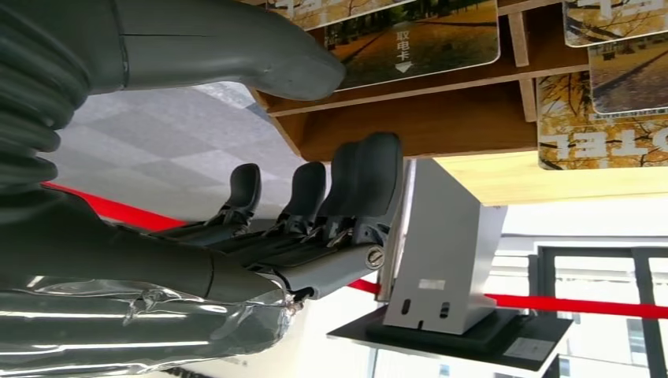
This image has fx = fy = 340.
Between the spot at pixel (297, 109) and the spot at pixel (353, 24), the one that lies farther from the camera is the spot at pixel (297, 109).
The z-distance from the camera to the spot at pixel (436, 99) is 147 millimetres.
The segment joining the spot at pixel (353, 24) and the spot at pixel (297, 109) has a length of 41 millimetres.
